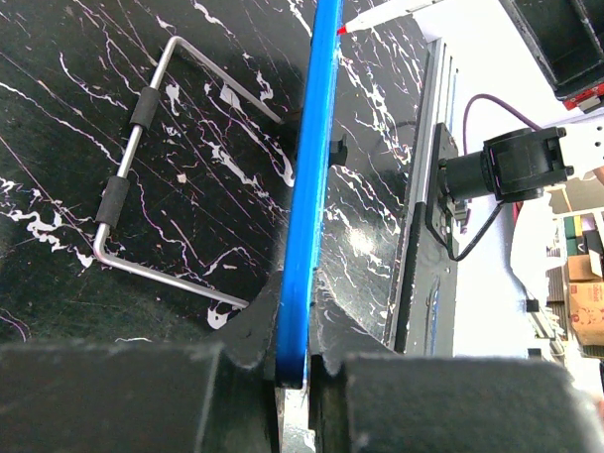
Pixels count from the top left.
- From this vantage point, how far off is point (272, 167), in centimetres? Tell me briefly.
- About 30.4 centimetres.
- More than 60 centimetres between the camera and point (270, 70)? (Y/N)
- N
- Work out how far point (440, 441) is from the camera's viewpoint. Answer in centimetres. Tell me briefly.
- 2.9 centimetres or so.
